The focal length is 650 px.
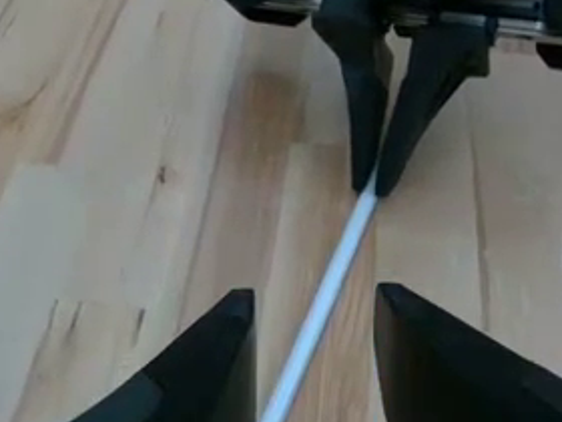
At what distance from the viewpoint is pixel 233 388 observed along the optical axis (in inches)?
2.94

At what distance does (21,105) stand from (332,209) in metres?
0.17

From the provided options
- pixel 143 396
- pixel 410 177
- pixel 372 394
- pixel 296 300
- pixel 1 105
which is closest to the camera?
pixel 143 396

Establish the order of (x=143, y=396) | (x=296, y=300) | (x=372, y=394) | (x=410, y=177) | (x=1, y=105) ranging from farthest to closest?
(x=1, y=105), (x=410, y=177), (x=296, y=300), (x=372, y=394), (x=143, y=396)

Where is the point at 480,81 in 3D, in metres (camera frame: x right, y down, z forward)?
(0.106, -0.069, 0.351)

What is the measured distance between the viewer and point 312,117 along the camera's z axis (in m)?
0.33

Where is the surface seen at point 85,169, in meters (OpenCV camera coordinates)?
(-0.096, -0.020, 0.313)

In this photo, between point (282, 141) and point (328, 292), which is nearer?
point (328, 292)

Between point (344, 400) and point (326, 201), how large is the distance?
0.09 metres

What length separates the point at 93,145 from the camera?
322 millimetres

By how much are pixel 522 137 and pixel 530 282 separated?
0.275 feet

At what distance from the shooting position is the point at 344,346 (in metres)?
0.26

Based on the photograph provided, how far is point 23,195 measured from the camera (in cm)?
30.3

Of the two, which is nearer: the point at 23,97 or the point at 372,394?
the point at 372,394

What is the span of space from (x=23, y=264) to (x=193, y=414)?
0.24 meters

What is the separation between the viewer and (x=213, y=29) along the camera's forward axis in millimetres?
375

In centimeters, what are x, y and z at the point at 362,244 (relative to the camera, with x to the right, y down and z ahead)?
(3.5, 1.4, 28.9)

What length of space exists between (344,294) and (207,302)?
5.7 cm

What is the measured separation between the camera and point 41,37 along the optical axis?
1.217 feet

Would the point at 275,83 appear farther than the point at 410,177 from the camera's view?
Yes

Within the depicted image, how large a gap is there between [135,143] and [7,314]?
0.341 feet

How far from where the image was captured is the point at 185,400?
0.07m

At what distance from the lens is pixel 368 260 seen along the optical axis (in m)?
0.28
